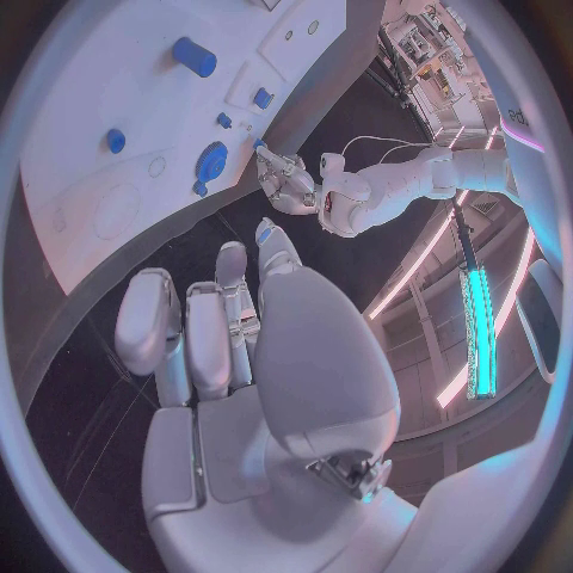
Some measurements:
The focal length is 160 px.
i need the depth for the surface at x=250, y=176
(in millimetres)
Roughly 421 mm.
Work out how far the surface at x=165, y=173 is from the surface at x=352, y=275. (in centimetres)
Around 122.2 cm, point to point.
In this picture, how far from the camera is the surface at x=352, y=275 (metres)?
Estimated at 1.157 m.
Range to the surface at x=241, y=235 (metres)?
Roughly 0.779 m.
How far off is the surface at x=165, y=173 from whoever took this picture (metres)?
0.151 m.
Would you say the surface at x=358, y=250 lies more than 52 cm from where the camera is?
yes
